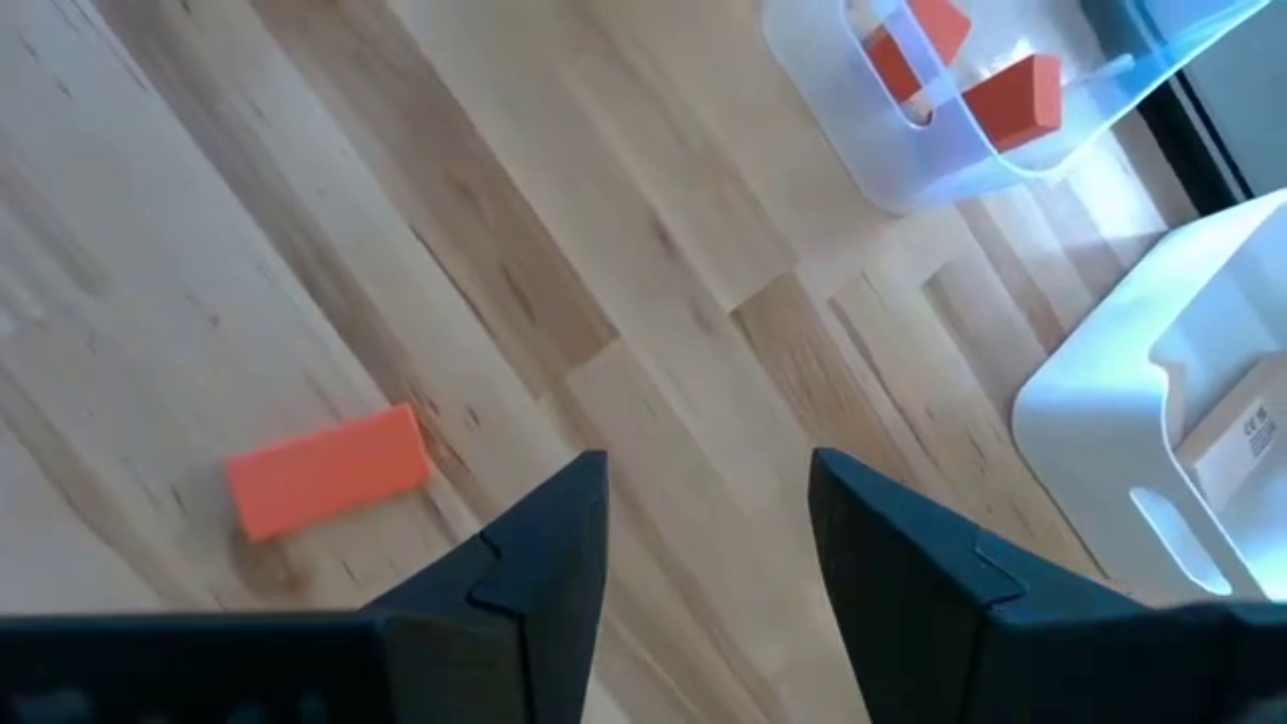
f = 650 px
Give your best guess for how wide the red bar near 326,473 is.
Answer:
0.031m
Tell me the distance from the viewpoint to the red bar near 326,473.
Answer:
0.223m
